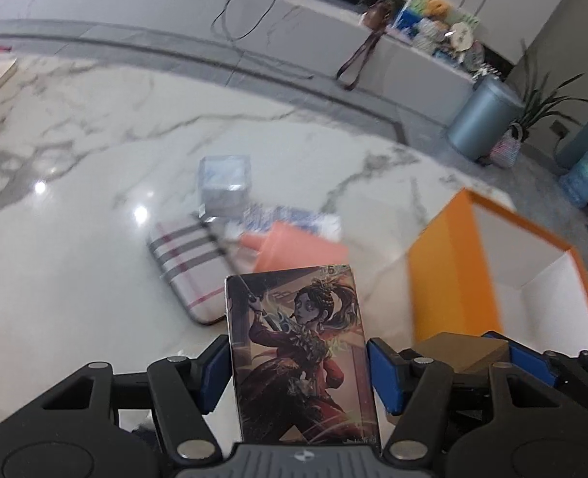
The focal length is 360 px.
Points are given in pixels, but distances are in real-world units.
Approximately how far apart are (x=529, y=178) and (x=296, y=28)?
1.605 meters

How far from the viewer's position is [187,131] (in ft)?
1.428

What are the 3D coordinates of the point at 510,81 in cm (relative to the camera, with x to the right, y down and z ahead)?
(127.7, -96.2, 172.8)

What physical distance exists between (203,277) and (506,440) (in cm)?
26.8

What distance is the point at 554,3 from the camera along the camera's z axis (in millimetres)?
1280

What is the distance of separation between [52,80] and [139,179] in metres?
0.277

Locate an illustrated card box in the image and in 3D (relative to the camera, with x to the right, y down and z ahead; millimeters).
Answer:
(299, 357), at (2, 46, 136)

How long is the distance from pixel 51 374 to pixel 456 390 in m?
0.276

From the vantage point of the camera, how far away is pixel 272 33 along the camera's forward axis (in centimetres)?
147.9

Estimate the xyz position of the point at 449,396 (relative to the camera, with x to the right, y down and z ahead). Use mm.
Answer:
(39, 39, 78)

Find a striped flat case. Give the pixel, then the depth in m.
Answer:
(190, 269), 0.295 m

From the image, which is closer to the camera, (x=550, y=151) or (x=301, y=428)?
(x=301, y=428)

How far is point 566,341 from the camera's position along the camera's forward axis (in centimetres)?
34.7

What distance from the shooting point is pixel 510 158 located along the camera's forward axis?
170.5 centimetres

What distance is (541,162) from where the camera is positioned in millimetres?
2132

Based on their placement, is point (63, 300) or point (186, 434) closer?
point (186, 434)

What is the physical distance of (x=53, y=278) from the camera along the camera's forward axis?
26.6 cm

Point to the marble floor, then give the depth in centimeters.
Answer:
(59, 206), 30.9 centimeters

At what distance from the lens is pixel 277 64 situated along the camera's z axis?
1562 millimetres

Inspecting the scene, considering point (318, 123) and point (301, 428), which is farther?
point (318, 123)
